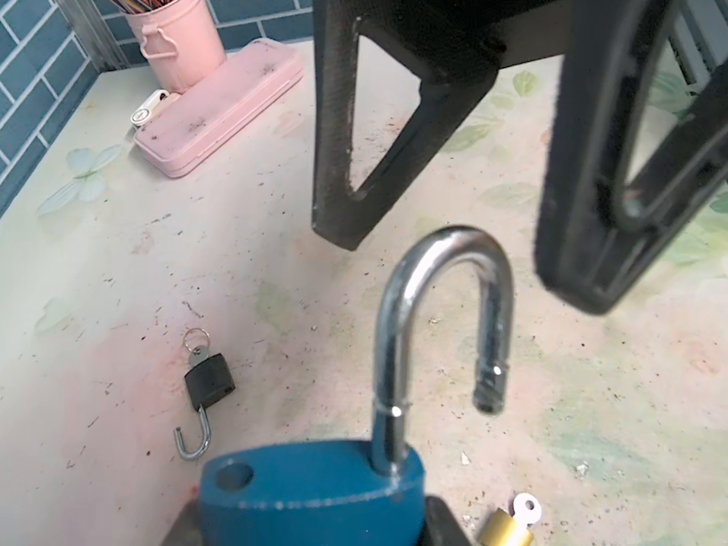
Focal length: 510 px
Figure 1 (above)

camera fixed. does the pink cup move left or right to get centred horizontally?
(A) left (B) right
B
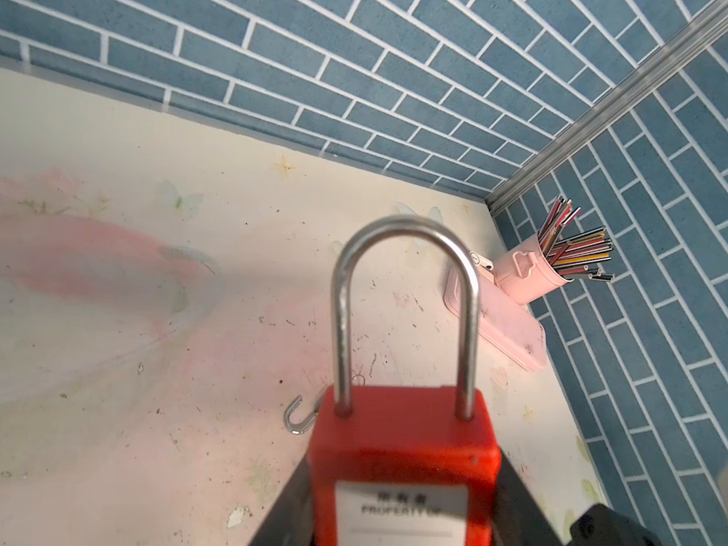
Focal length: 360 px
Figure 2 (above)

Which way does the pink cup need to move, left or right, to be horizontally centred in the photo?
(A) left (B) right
A
